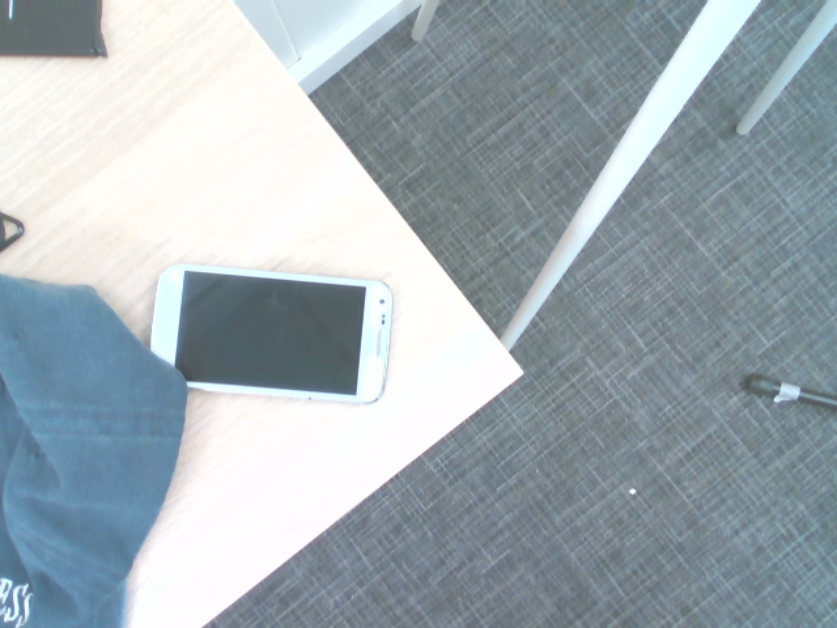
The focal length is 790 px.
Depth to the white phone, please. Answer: 43.4 cm
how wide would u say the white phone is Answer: 6.7 cm
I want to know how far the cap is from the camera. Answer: 41.4 cm
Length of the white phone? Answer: 13.1 cm
